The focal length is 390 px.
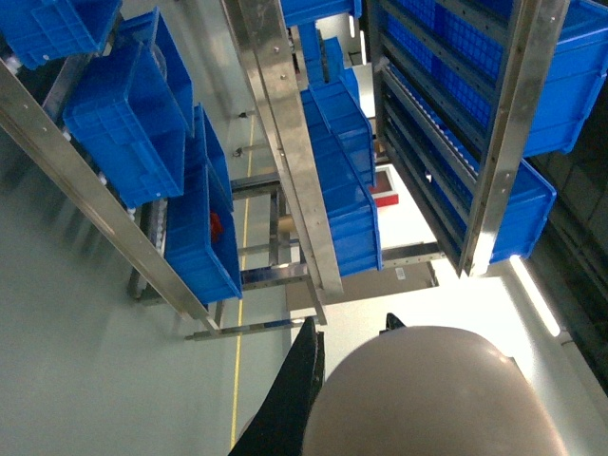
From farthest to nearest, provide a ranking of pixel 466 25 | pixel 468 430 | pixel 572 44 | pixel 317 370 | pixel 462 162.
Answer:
pixel 462 162
pixel 466 25
pixel 572 44
pixel 317 370
pixel 468 430

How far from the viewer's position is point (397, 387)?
0.073 meters

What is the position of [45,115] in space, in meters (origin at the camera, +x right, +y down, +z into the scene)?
(-0.573, -0.261, 0.811)

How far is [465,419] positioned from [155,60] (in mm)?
1378

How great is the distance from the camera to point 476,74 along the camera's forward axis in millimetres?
985

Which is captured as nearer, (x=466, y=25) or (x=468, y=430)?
(x=468, y=430)

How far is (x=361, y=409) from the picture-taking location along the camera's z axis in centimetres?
7.1

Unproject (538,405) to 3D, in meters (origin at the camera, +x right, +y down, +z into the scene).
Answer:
(0.044, 0.033, 0.074)

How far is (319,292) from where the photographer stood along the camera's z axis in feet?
4.588

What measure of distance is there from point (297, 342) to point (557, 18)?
34.93 inches

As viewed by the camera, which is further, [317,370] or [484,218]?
[484,218]

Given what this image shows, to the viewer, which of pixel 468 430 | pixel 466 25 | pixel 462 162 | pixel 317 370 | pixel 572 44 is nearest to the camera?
pixel 468 430

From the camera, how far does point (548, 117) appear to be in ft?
3.165

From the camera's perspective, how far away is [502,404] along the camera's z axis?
2.66 inches

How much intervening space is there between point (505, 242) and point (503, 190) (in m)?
0.311

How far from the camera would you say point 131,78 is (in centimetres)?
96.8

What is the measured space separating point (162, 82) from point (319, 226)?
711 mm

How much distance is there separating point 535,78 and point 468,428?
0.950 m

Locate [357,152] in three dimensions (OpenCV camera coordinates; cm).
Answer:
(18.9, -35.5, 160.4)

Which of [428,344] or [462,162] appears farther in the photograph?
[462,162]

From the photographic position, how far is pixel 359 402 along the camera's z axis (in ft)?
0.238

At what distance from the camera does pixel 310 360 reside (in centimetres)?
9.1

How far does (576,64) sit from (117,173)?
1.145m
